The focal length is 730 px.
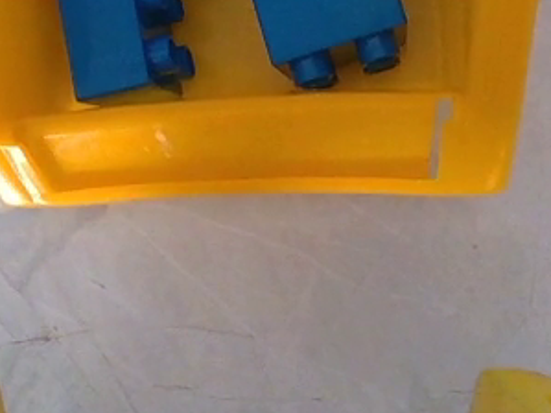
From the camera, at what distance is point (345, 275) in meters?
0.195

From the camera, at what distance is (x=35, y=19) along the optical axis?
0.171 m

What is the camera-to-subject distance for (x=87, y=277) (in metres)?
0.209

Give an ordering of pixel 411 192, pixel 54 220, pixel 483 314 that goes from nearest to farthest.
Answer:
pixel 411 192, pixel 483 314, pixel 54 220

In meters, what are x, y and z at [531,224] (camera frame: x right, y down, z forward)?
(0.064, 0.004, 0.186)

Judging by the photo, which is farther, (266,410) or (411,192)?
(266,410)

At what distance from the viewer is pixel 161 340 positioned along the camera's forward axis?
0.205m

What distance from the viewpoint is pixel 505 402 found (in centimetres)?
8.7

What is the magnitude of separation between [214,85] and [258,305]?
0.199 feet

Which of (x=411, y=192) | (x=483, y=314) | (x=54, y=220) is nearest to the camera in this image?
(x=411, y=192)

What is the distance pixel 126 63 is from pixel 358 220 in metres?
0.073

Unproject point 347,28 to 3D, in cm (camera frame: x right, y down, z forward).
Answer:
(1.6, -3.9, 15.9)

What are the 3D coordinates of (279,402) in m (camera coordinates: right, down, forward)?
(0.001, 0.052, 0.200)

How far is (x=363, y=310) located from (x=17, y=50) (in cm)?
10.9

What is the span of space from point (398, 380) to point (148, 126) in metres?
0.094

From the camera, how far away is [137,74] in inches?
6.57

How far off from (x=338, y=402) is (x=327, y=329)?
0.063 ft

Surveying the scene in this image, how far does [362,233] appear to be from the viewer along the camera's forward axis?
194mm

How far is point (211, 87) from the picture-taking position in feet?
0.639

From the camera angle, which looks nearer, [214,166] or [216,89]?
[214,166]

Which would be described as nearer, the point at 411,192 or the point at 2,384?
the point at 411,192

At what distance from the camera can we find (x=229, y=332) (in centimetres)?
20.2

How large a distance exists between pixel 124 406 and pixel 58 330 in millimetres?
29
